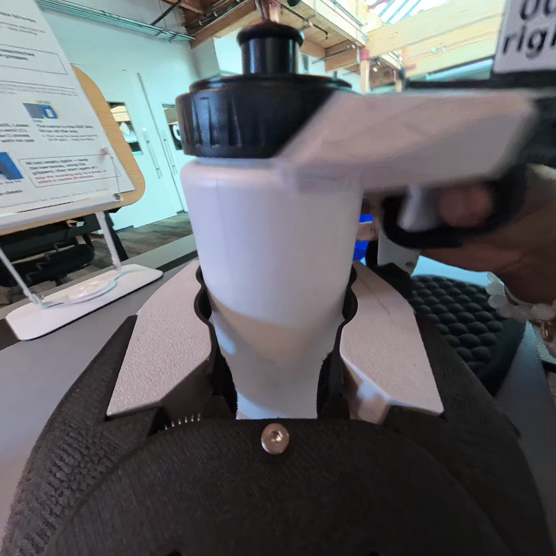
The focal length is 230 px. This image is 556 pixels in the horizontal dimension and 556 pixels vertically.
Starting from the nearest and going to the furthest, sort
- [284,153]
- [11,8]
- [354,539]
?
[354,539]
[284,153]
[11,8]

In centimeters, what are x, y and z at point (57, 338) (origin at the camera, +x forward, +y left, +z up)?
(33.2, 31.4, -8.6)

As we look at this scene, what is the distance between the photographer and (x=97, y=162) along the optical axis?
41.0 centimetres

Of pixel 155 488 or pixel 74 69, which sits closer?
pixel 155 488

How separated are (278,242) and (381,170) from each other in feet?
0.12

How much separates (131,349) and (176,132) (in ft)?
18.93

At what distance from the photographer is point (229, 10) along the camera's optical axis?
12.414 ft

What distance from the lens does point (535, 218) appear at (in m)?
0.10

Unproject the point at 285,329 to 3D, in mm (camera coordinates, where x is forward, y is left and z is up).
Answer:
(93, -3, -20)

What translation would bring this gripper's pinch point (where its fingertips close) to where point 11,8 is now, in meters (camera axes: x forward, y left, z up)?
(0.201, 0.393, 0.388)

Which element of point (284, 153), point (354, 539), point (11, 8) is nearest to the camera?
point (354, 539)

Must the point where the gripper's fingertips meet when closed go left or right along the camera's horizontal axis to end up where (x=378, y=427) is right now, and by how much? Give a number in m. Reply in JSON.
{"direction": "right", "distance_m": 0.023}

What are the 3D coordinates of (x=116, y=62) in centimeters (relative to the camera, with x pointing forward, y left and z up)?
(370.6, 256.0, 343.0)

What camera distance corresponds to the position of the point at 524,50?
4.24 inches

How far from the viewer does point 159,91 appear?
4269 mm

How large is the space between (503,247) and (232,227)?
0.14 meters

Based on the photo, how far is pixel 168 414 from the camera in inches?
2.42

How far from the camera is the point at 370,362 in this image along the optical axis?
6.9 cm

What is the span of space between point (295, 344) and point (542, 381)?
0.757ft

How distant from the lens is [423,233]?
91 mm

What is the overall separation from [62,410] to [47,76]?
560mm

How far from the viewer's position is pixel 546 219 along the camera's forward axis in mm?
103

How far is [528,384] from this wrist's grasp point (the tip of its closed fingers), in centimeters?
22.7

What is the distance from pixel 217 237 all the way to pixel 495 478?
0.295 ft

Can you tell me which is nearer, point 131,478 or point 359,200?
point 131,478

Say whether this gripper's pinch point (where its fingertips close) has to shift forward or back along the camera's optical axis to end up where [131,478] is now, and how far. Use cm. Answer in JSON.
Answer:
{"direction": "back", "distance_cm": 10.0}

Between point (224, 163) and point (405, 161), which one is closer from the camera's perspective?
point (405, 161)
